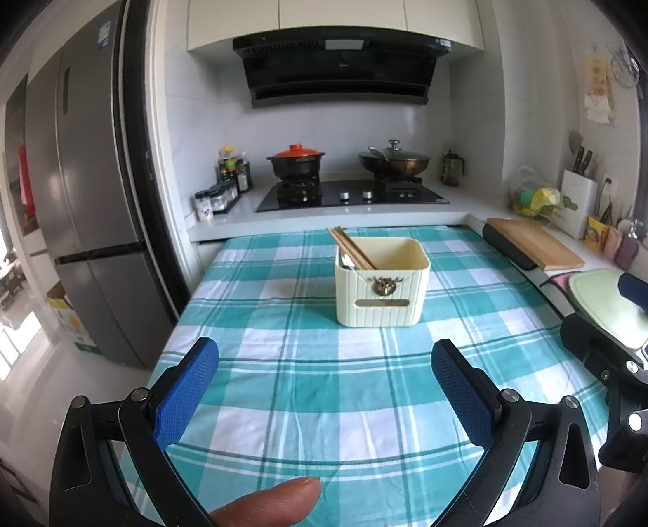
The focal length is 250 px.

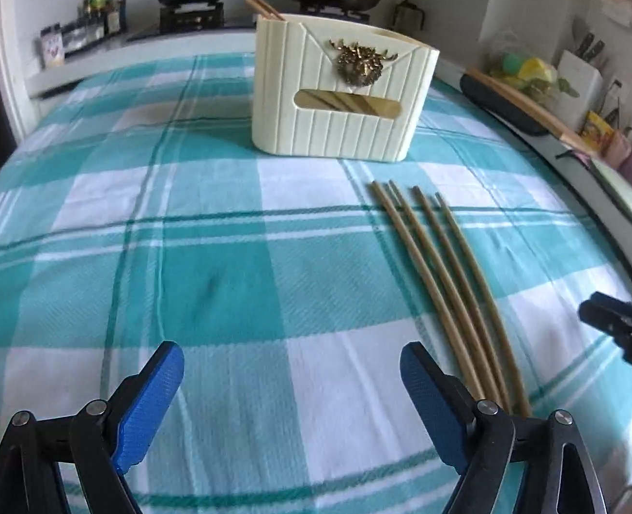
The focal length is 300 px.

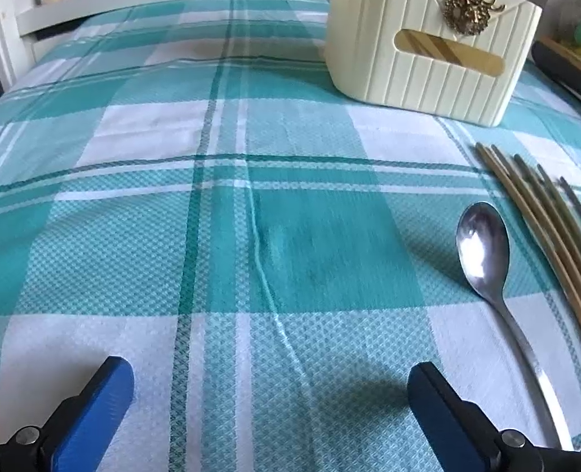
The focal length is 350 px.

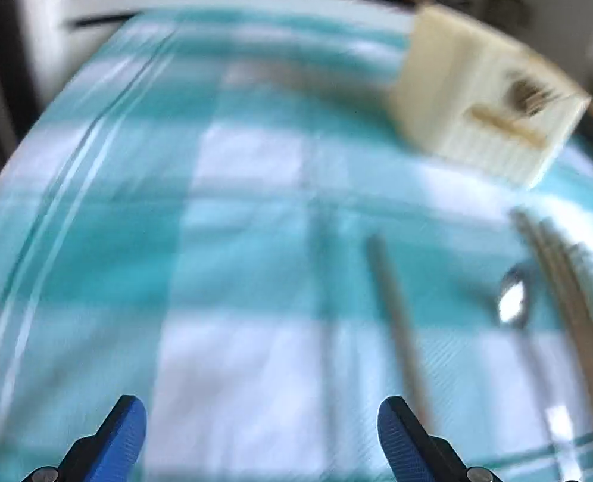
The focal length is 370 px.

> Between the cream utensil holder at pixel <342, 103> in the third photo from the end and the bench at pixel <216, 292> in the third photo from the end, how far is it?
19 cm
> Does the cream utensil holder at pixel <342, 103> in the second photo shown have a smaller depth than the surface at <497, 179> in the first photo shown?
Yes
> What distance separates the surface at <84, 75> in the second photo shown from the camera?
42 cm
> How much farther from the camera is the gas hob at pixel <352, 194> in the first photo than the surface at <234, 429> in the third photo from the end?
91 cm
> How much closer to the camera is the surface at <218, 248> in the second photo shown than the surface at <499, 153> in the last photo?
12 cm
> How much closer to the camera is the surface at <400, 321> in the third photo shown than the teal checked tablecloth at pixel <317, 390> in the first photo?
22 cm
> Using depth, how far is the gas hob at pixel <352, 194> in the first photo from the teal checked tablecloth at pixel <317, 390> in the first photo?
84 cm
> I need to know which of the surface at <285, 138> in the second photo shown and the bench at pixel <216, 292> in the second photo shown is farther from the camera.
The surface at <285, 138> in the second photo shown
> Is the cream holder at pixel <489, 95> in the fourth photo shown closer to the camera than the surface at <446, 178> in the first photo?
Yes
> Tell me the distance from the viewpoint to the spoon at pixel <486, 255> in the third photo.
14 cm
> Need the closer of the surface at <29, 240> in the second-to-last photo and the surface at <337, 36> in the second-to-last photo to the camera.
The surface at <29, 240> in the second-to-last photo
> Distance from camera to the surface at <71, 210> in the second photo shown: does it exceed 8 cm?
Yes
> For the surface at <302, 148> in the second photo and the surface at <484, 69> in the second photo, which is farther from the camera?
The surface at <484, 69> in the second photo
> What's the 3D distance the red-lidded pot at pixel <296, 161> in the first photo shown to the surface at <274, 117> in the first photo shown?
43 cm
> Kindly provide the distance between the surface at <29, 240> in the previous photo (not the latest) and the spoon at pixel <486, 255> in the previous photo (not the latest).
22 cm
